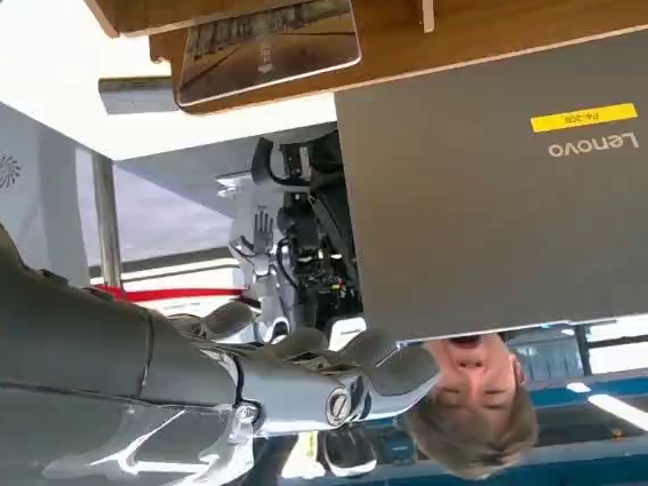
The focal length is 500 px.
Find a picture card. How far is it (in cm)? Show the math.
Location: (270, 48)
Opposite edges: (180, 69), (356, 26)
Size in the image = √((356 - 180)² + (69 - 26)²) = 181 px
Real size ≈ 5.4 cm
Distance = focal length · real size / size in the image = 500 · 5.4 / 181 = 14.9 cm
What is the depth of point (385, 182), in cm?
36.2
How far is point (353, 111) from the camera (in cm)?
38.6
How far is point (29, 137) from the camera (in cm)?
132.0
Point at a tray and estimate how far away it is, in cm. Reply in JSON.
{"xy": [511, 5], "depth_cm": 16.9}
